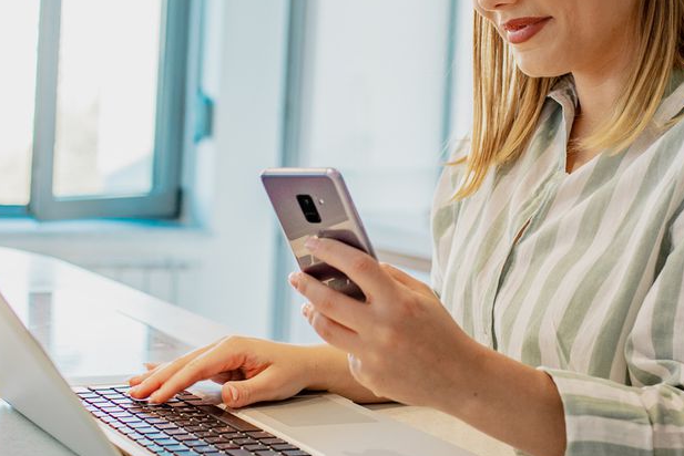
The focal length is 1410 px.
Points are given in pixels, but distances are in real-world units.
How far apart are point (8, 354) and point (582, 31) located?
1.94 ft

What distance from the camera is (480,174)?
1.44 m

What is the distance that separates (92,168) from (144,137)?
0.22m

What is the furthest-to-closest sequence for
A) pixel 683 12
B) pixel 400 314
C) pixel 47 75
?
1. pixel 47 75
2. pixel 683 12
3. pixel 400 314

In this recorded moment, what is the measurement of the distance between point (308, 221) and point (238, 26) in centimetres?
332

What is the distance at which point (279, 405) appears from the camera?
4.01ft

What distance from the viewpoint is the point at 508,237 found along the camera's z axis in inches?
53.2

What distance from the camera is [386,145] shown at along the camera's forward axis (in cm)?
457

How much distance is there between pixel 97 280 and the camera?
2.01 m

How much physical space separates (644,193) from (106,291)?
0.92 m

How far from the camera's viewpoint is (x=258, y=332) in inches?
174

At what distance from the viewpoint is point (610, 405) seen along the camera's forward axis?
1.03 m

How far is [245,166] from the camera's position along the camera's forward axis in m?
4.32

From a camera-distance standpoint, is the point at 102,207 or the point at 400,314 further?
the point at 102,207

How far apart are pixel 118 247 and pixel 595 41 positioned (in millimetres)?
3006

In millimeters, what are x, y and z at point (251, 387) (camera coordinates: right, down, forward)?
(-77, 135, 1196)

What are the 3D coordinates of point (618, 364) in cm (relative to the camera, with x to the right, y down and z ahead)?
(23, 11, 118)

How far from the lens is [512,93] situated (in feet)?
4.67

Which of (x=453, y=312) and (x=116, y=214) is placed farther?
(x=116, y=214)

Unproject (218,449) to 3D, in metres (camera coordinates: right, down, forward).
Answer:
(-0.09, 0.16, 1.03)

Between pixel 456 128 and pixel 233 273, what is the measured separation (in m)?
0.92

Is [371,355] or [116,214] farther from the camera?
[116,214]

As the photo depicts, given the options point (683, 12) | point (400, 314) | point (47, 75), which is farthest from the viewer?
point (47, 75)
